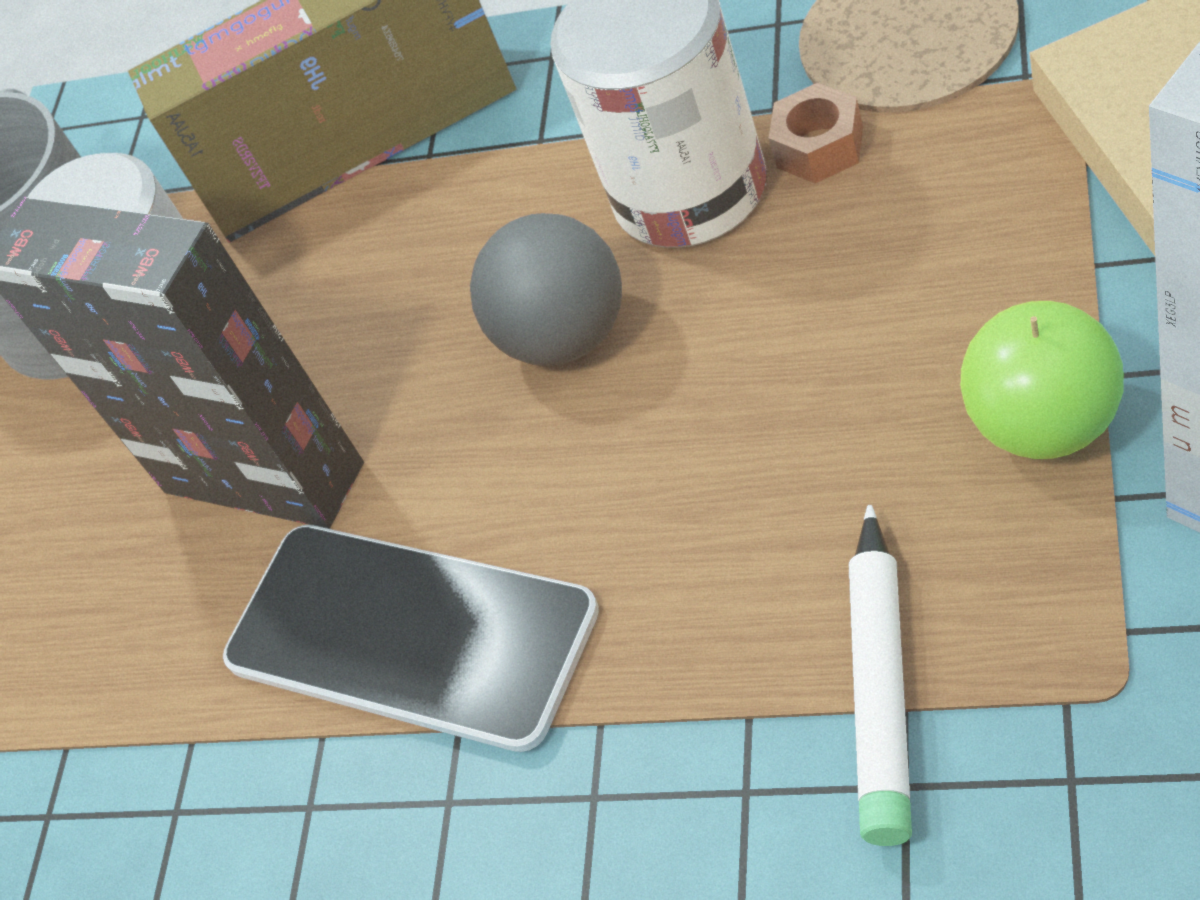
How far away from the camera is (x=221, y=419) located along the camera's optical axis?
2.474 feet

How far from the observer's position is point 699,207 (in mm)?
823

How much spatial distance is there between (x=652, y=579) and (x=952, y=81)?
28.6 centimetres

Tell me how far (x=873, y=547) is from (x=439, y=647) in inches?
7.06

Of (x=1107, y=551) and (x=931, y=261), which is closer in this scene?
(x=1107, y=551)

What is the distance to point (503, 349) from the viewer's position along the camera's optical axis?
2.631 ft

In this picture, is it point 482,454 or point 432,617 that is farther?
point 482,454

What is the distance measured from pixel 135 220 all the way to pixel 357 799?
9.52 inches

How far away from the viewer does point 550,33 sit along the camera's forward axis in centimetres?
96.2

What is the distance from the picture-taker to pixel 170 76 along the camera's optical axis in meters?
0.876

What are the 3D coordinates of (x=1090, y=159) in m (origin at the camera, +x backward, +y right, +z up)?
(-0.804, 0.213, 0.126)

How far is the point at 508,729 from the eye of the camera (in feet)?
2.357

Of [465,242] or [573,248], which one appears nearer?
[573,248]

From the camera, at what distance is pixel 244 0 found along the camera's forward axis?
2.245 meters

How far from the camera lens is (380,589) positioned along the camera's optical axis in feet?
2.537

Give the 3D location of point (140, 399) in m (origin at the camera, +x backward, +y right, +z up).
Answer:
(-0.768, -0.191, 0.021)

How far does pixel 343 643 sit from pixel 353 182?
0.903 ft
